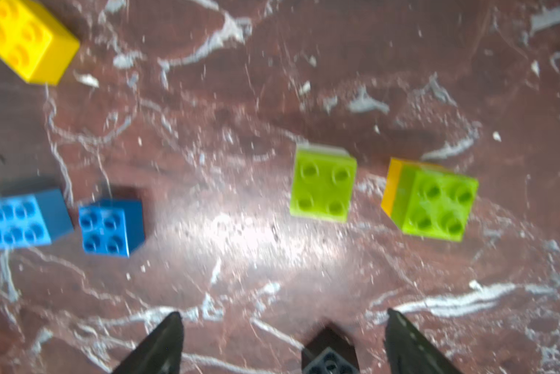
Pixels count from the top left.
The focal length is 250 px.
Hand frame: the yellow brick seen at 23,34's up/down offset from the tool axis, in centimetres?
9.5 centimeters up
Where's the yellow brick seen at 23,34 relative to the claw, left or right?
Left
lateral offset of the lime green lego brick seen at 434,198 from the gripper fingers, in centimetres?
7.6 centimeters right
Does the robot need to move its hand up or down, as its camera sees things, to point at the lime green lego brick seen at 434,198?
Up
